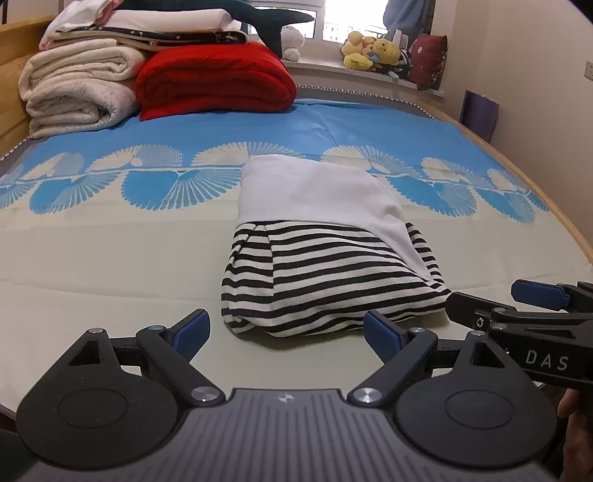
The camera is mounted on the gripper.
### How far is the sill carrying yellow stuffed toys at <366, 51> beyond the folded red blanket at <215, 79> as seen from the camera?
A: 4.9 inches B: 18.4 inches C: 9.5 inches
B: 18.4 inches

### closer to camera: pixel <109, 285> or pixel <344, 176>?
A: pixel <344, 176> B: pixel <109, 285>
B: pixel <109, 285>

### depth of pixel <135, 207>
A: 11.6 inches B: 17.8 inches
B: 17.8 inches

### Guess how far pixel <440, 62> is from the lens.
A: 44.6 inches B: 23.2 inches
A: 44.6 inches

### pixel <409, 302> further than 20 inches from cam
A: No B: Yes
A: No

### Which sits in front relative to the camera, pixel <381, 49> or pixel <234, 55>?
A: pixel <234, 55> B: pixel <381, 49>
A: pixel <234, 55>

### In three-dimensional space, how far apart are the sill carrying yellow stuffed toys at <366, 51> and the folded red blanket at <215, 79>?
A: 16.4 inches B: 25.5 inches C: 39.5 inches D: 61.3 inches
C: 39.5 inches

